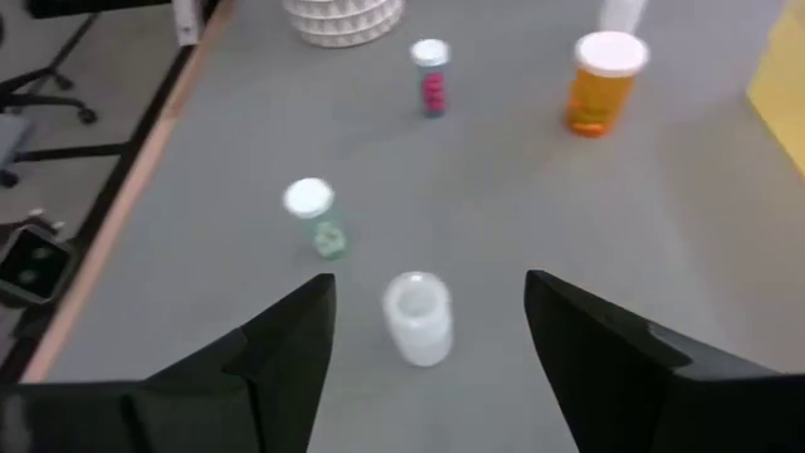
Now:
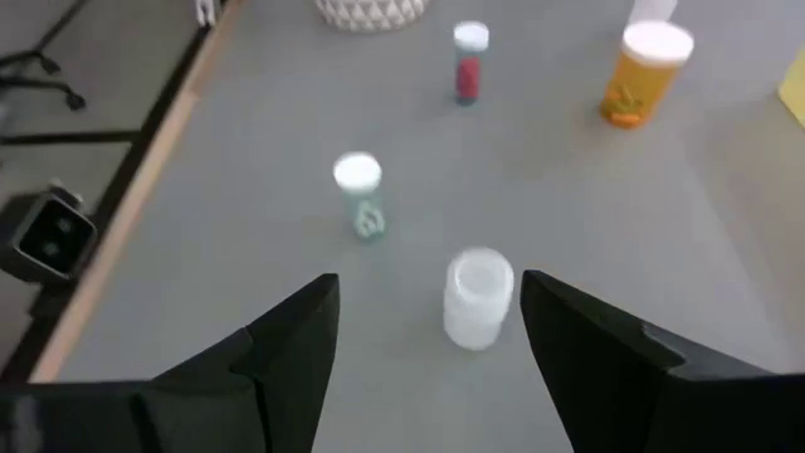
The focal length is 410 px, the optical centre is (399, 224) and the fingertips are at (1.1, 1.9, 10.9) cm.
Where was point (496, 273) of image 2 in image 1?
[432, 296]
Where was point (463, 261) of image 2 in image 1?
[399, 287]
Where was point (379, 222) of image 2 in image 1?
[339, 240]
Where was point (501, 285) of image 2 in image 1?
[436, 306]
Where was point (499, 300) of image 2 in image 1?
[438, 319]
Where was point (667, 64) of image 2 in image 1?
[624, 73]
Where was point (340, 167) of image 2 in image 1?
[291, 192]
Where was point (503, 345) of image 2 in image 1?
[454, 361]
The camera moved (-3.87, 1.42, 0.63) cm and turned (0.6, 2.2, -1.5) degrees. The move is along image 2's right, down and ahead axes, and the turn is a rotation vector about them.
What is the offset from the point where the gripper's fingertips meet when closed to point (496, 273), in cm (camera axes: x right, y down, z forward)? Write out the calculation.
In image 1: (432, 296)
Lens distortion: small
Corrected for the turn = (432, 296) rotated by (-0.6, -2.2, 1.5) degrees = (414, 301)
Disparity in x = 414 - 496 = -82 px
Pixels from centre = 414 - 399 = 15 px
Depth = (focal length * move right - pixels from centre * move ahead) / disparity = (410 * (-3.87) - 15 * 0.63) / (-82) = (-1586.7 - 9.45) / (-82) = -1596.15 / (-82) = 19.5 cm
Right of the camera = (x - centre x) * depth / focal length = (496 - 399) * 19.5 / 410 = 4.6 cm
Down from the camera = (y - centre y) * depth / focal length = (273 - 224) * 19.5 / 410 = 2.3 cm
From the fingertips = (right, down, depth) - fingertips = (4.6, 2.3, 19.5) - (1.1, 1.9, 10.9) = (3.5, 0.4, 8.6) cm
Between the fingers? no
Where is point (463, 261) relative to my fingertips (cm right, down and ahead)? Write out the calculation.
In image 1: (399, 287)
Lens distortion: small
Corrected for the turn = (399, 287) rotated by (-0.6, -2.2, 1.5) degrees = (382, 291)
Disparity in x = 382 - 463 = -81 px
Pixels from centre = 382 - 399 = -17 px
Depth = (focal length * move right - pixels from centre * move ahead) / disparity = (410 * (-3.87) - (-17) * 0.63) / (-81) = (-1586.7 - (-10.71)) / (-81) = -1575.99 / (-81) = 19.5 cm
Right of the camera = (x - centre x) * depth / focal length = (463 - 399) * 19.5 / 410 = 3.0 cm
Down from the camera = (y - centre y) * depth / focal length = (261 - 224) * 19.5 / 410 = 1.8 cm
From the fingertips = (right, down, depth) - fingertips = (3.0, 1.8, 19.5) - (1.1, 1.9, 10.9) = (1.9, -0.1, 8.6) cm
Between the fingers? no
